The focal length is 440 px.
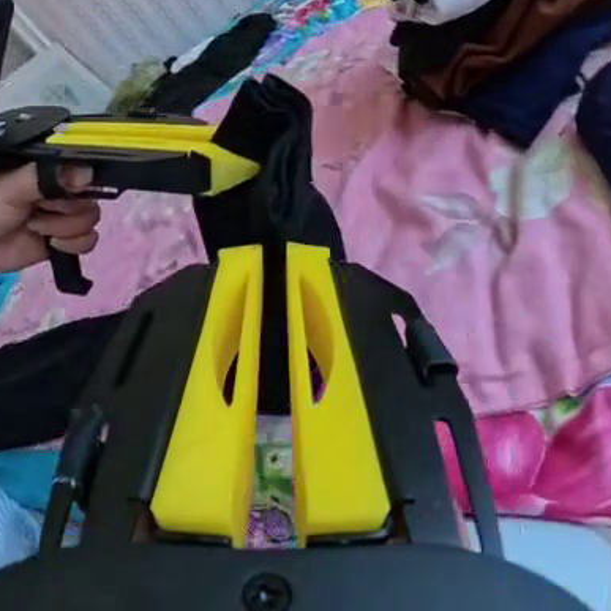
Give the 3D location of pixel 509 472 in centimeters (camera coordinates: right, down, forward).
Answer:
(12.5, 10.5, 25.1)

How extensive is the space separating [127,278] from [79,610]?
65.8 centimetres

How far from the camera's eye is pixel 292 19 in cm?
109.8

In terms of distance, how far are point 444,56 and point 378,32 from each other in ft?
1.274

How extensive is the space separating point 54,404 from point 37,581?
0.598 metres

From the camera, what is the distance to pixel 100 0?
1689mm

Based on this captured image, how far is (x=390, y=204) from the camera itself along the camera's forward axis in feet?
1.271

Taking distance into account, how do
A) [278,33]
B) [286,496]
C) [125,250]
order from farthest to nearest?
1. [278,33]
2. [125,250]
3. [286,496]

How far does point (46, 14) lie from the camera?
1717 millimetres

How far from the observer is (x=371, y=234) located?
0.383m

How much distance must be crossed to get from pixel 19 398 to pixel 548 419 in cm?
67.7

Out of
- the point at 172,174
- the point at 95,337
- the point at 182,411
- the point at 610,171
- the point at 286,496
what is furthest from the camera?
the point at 95,337

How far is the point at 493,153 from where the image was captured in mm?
368

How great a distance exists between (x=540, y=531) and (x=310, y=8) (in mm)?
1286

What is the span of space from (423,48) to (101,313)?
0.552m

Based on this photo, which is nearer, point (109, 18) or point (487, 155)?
point (487, 155)

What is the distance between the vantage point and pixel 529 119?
0.344m

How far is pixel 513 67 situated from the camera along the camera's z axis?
346 mm

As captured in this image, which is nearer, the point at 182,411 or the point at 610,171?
the point at 182,411

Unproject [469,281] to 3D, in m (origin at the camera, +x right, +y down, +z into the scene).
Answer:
(0.119, -0.015, 0.311)

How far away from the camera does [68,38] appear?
1.842 metres

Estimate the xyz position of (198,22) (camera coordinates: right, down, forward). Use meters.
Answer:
(-0.508, -1.352, 1.813)

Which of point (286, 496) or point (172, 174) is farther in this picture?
point (286, 496)
